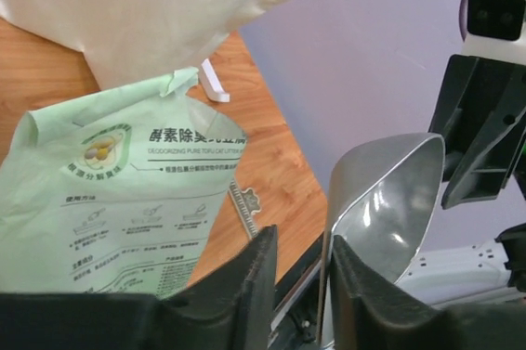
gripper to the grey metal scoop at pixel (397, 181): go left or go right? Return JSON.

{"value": "right"}

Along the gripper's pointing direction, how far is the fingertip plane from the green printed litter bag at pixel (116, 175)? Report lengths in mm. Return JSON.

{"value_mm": 86}

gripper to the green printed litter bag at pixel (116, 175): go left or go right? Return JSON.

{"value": "left"}

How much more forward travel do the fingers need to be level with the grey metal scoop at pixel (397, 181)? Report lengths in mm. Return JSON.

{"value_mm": 56}

